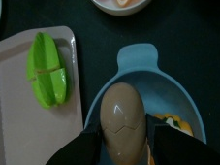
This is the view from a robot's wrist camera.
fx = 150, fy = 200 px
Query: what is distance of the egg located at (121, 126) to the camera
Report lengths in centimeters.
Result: 11.5 cm
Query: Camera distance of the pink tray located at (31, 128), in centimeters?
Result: 22.6 cm
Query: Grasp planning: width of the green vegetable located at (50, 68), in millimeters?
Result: 41 mm
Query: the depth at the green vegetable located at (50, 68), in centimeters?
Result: 18.2 cm
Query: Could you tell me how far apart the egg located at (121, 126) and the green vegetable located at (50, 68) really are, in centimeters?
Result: 11.7 cm
